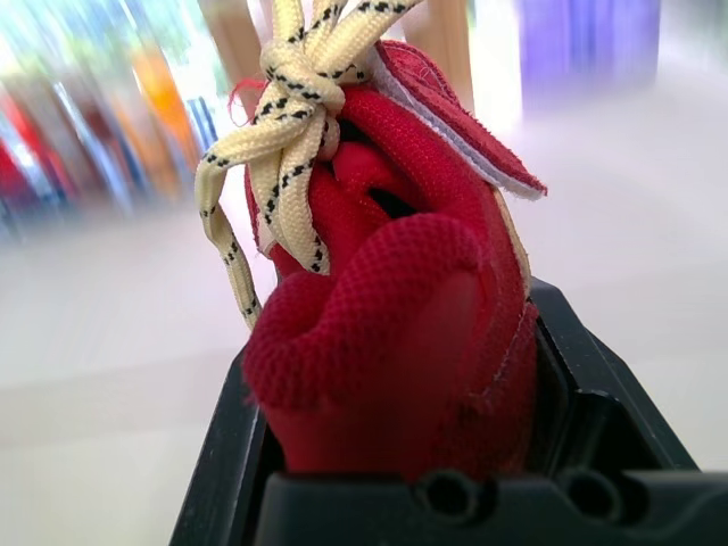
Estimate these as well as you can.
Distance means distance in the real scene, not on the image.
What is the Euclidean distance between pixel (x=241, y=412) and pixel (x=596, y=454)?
Straight line: 5.1 centimetres.
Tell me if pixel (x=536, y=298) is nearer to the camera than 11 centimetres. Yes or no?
yes
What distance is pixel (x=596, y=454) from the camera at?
About 6.2 centimetres from the camera.
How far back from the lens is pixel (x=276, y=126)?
Somewhere near 6.6 centimetres.
